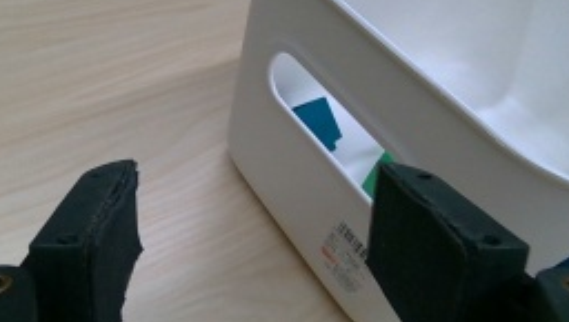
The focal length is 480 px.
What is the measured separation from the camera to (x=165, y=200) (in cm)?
27.8

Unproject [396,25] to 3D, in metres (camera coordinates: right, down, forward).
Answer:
(0.077, -0.095, 0.357)

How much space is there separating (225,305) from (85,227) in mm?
186

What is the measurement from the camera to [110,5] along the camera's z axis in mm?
381

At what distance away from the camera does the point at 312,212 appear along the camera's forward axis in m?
0.236

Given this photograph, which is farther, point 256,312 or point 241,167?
point 241,167

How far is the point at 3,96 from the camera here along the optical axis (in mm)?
297

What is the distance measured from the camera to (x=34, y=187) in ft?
0.856

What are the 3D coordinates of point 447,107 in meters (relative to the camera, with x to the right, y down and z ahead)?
(0.048, -0.016, 0.154)

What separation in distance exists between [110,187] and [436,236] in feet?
0.190

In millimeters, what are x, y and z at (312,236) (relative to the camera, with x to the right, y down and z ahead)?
(13, 38, 244)

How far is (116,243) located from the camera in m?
0.082

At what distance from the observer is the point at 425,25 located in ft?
1.237

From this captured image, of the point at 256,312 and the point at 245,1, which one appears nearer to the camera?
the point at 256,312

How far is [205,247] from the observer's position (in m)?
0.265

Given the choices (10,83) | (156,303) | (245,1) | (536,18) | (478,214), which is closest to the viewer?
(478,214)

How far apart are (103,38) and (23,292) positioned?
32.8 centimetres

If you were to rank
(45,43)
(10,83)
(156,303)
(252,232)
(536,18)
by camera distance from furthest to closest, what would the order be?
(536,18) → (45,43) → (10,83) → (252,232) → (156,303)

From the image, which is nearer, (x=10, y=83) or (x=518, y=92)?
(x=10, y=83)

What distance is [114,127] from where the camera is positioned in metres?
0.303

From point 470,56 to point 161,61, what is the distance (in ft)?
0.794

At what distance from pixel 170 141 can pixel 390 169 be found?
0.753 feet
